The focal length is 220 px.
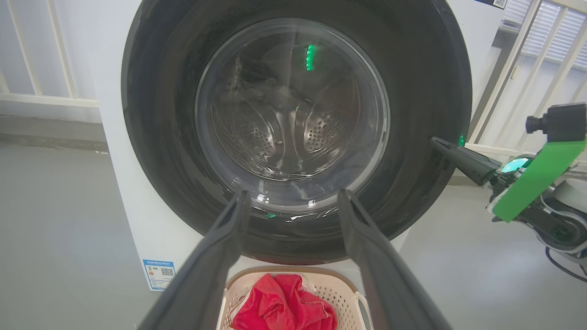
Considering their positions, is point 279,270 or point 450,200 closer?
point 279,270

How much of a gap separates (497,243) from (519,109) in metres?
0.929

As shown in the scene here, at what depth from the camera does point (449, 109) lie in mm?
333

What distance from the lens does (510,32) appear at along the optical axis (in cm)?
120.2

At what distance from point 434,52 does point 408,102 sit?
0.248 feet

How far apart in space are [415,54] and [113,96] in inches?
17.80

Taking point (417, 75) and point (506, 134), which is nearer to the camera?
point (417, 75)

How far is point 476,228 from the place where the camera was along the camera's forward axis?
1132 mm

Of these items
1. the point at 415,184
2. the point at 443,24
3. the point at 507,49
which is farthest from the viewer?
the point at 507,49

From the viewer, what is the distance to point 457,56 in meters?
0.296

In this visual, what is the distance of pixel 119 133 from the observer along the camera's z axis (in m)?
0.353

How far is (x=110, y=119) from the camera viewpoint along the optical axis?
34.3cm

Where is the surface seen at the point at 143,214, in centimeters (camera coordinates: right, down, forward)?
(-30.3, 7.7, 44.0)

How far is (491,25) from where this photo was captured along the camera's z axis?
12.63 inches

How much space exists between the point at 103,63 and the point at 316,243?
448 millimetres

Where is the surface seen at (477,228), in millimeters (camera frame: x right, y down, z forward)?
(957, 274, 1134)

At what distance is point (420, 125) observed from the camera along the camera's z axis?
0.361 meters

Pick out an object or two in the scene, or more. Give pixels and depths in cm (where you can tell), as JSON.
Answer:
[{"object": "door", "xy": [412, 92], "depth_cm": 34.3}, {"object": "window", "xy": [293, 115]}]
